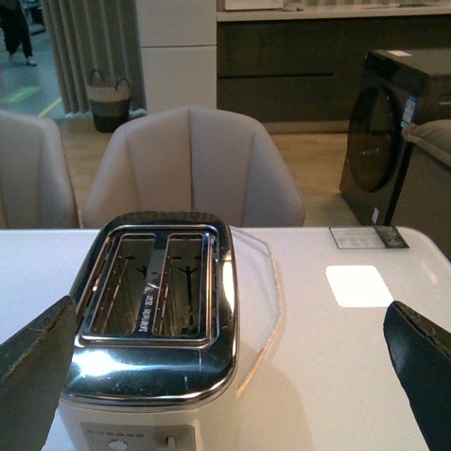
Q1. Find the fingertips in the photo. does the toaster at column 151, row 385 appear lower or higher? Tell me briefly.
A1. In the photo, the toaster at column 151, row 385 appears lower than the fingertips.

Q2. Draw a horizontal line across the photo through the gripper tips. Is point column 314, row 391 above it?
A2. No.

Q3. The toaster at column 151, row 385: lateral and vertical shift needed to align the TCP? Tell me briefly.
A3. 1.6 inches to the left and 6.3 inches down should do it.

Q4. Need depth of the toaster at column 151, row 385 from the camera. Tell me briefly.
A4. 10.5 inches, roughly.

